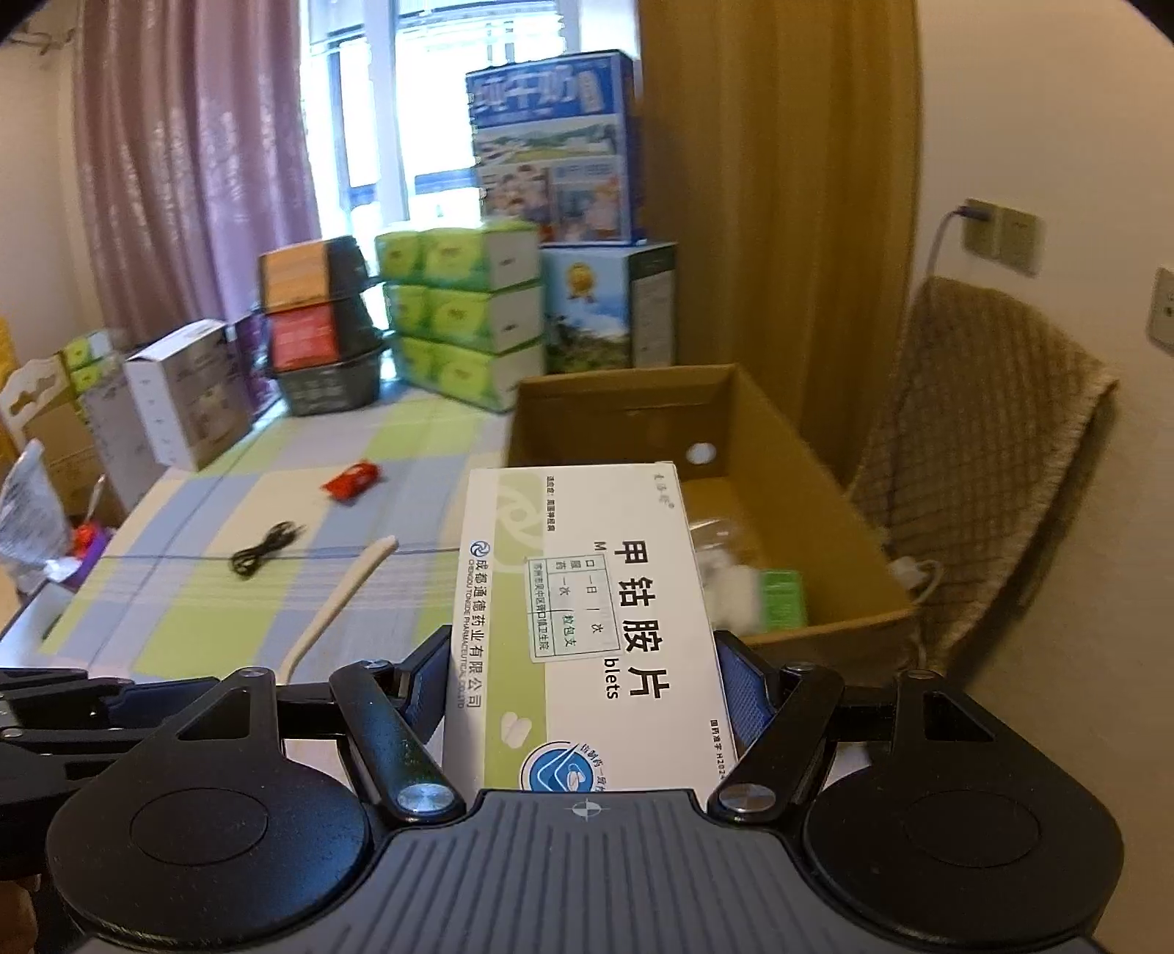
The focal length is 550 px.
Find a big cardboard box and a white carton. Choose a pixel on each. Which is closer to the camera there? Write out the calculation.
Big cardboard box: pixel (743, 465), depth ≈ 51.2 cm
White carton: pixel (585, 677), depth ≈ 11.8 cm
Comparison: 11.8 < 51.2
Closer: white carton
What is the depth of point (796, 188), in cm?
72.1
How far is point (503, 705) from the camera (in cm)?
11.3
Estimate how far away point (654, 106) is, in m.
0.640
